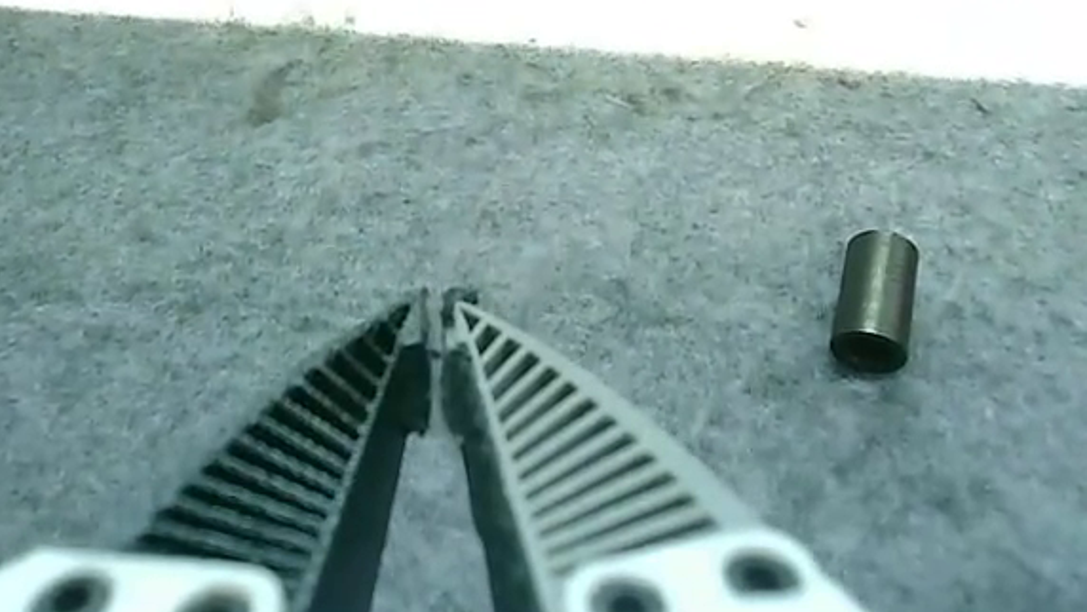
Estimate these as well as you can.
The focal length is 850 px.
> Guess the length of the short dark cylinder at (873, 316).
3.7 cm
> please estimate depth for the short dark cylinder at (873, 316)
21.2 cm
